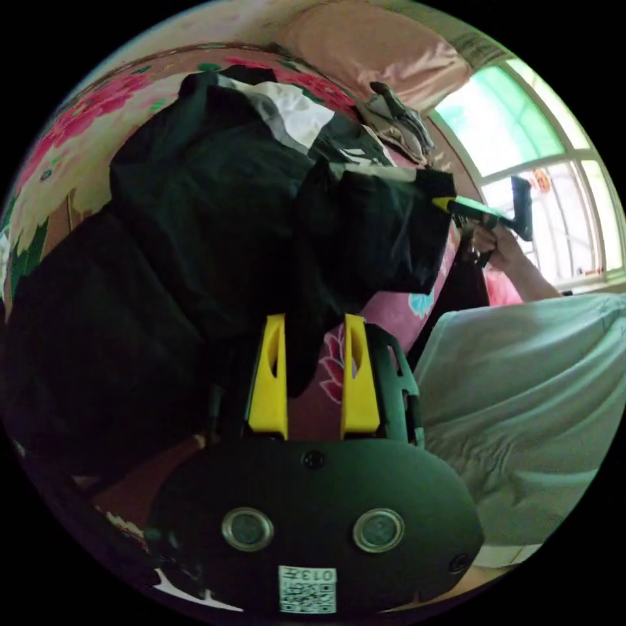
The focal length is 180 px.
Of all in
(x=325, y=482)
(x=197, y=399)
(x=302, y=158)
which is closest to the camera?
(x=325, y=482)

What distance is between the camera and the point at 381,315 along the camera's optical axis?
0.365 metres

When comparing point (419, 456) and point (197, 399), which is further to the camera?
point (197, 399)

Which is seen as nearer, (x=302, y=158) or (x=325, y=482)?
(x=325, y=482)

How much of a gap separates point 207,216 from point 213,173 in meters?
0.067

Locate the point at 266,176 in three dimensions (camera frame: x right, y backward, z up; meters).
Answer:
(-0.075, -0.227, 0.217)

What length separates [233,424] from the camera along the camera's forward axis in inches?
2.37

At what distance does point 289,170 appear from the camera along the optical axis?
0.256 metres

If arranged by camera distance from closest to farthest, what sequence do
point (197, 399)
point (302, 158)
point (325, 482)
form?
point (325, 482)
point (197, 399)
point (302, 158)

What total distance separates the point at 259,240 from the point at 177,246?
0.097 m

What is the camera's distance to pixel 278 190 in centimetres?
22.9

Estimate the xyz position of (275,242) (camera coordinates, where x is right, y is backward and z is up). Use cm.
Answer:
(-5.0, -21.8, 9.5)

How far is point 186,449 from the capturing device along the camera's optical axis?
145mm

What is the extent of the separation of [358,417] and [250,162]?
1.101 feet

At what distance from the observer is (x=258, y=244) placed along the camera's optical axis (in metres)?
0.207

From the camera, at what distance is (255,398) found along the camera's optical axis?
70mm

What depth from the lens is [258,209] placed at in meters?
0.211

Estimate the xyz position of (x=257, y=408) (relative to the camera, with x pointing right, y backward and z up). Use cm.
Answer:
(-2.3, -6.7, -3.6)

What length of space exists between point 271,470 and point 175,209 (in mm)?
235

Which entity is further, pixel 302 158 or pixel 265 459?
pixel 302 158

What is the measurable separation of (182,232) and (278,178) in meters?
0.176

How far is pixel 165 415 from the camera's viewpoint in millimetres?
139

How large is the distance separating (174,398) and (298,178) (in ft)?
1.186
